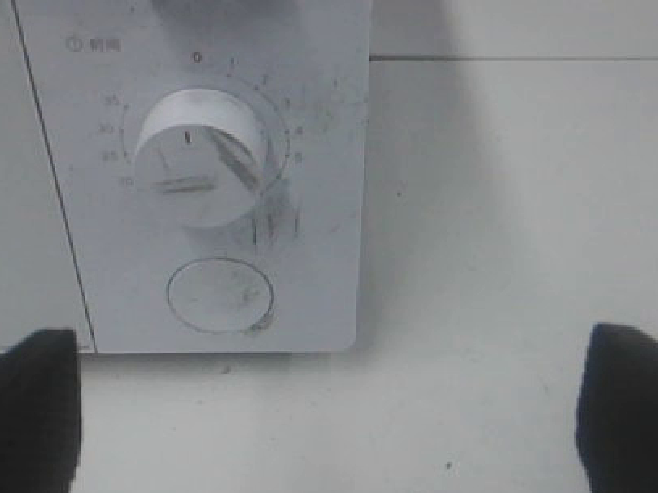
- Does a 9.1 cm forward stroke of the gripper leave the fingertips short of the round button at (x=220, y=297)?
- Yes
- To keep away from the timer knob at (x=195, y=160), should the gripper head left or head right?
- Right
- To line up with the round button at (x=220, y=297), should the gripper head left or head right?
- Left
